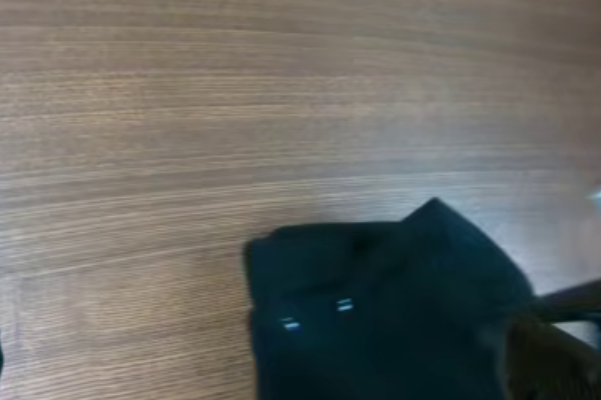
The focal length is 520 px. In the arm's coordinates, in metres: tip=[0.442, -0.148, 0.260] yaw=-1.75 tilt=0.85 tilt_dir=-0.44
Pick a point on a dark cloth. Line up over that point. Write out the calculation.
Dark cloth: pixel (387, 297)
Going straight down, the gripper lands at: (130, 340)
Error right in the picture ≈ 0.190 m
Error up in the picture ≈ 0.034 m
Picture right, in the arm's axes = (cos(yaw), sin(yaw)) = (cos(-1.75), sin(-1.75)) = (-0.178, -0.984)
Picture up, in the arm's axes = (-sin(yaw), cos(yaw)) = (0.984, -0.178)
Move = error right × picture right + error up × picture up = 0.190 × (-0.178, -0.984) + 0.034 × (0.984, -0.178) = (0.000, -0.193) m
New position = tip + move = (0.442, -0.148) + (0.000, -0.193) = (0.442, -0.341) m
Distance to move = √(0.000² + (-0.193)²) = 0.193 m
Lined up to begin with (within 0.02 m)? 0.193 ≥ 0.02, so no
